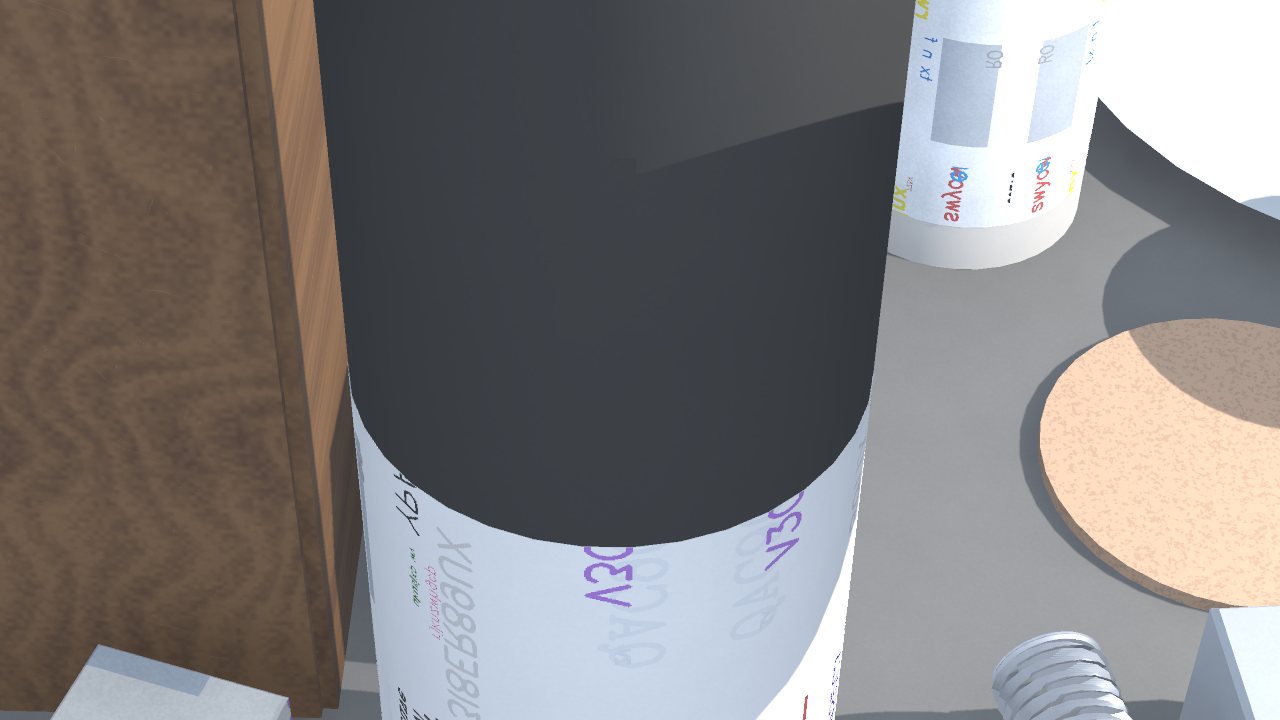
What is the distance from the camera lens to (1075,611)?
1.864 ft

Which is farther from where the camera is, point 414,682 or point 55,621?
point 55,621

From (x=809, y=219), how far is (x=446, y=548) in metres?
0.087

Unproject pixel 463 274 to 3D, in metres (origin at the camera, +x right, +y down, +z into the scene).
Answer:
(-0.025, -0.012, 0.342)

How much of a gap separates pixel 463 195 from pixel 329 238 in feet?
0.605

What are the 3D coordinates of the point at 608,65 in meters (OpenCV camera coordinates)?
(-0.004, -0.039, 0.317)

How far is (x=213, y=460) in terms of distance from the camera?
48.5 centimetres

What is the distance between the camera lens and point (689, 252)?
1.094 feet

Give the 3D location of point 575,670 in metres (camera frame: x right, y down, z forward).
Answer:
(-0.011, 0.051, 0.395)

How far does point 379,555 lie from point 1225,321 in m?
0.303

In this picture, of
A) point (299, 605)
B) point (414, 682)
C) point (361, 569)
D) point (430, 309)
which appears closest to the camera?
point (430, 309)

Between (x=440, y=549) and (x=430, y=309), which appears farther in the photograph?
(x=440, y=549)

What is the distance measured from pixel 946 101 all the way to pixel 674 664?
26.0 cm

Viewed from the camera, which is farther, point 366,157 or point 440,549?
point 440,549

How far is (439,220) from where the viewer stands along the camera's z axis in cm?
33.7

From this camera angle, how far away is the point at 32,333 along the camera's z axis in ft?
1.513

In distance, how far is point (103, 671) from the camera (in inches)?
19.95

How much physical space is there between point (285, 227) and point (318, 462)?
70 millimetres

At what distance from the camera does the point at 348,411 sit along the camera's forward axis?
55.0 cm

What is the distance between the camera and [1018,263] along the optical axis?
2.155 ft

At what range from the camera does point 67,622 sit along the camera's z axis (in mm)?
521

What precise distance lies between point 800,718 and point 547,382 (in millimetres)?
109

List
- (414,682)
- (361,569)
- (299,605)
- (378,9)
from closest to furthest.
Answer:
(378,9) → (414,682) → (299,605) → (361,569)
